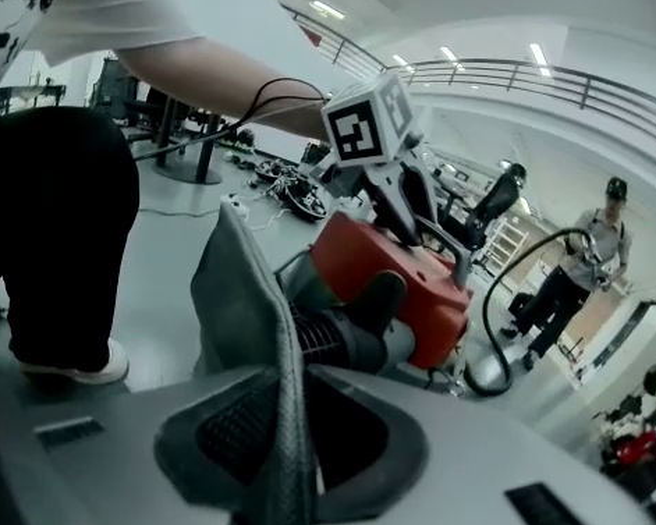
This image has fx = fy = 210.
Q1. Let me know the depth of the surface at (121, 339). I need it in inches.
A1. 13.5 inches

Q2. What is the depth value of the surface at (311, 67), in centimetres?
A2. 321.6 centimetres

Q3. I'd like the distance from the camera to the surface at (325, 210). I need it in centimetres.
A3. 160.9 centimetres

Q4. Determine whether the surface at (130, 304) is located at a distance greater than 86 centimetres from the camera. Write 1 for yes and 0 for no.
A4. 0

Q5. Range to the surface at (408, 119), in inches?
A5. 8.0 inches

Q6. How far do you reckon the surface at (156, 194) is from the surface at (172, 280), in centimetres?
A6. 73.9 centimetres

